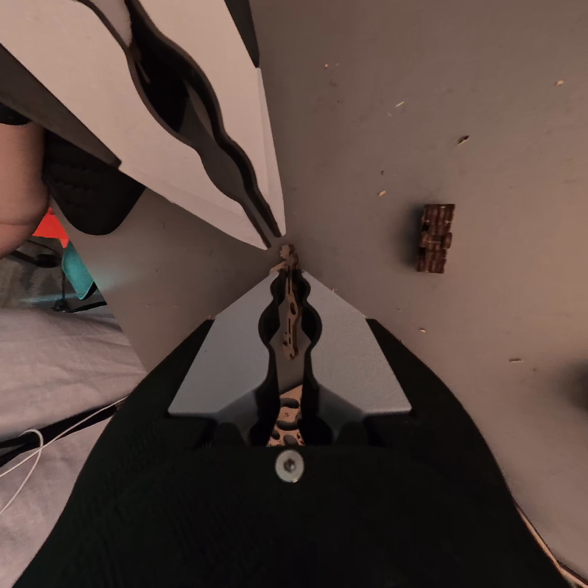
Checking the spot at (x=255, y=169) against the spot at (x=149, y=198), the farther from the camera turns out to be the spot at (x=149, y=198).
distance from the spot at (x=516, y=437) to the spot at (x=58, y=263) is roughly 236.1 centimeters
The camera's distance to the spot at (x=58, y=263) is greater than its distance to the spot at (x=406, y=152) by 158.2 centimeters.
